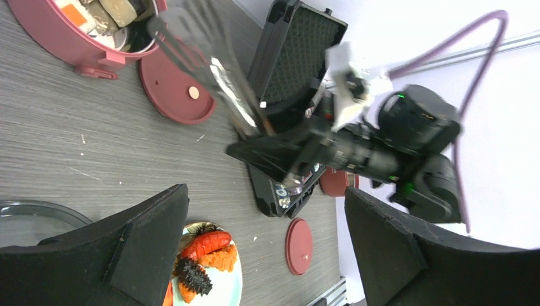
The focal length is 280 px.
Q1. Because of the sushi roll at column 120, row 14, which side of the frame is the safe lane, right or left?
A1. right

Q2. Which way should a virtual pan shift the view, left or right, so that the sushi roll at column 120, row 14 drifts toward the edge?
A2. right

